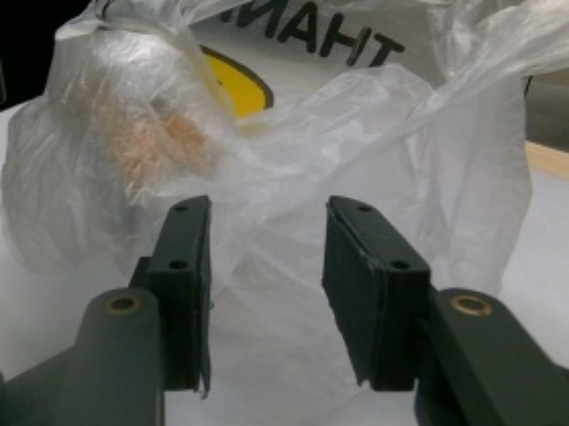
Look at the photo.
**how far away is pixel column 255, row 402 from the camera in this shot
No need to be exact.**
24 cm

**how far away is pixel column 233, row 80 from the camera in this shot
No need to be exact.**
28 cm

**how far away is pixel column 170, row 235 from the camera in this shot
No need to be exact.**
9 cm

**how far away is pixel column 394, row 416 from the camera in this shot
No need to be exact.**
23 cm

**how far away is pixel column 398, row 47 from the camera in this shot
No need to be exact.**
26 cm

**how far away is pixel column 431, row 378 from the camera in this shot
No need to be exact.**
7 cm

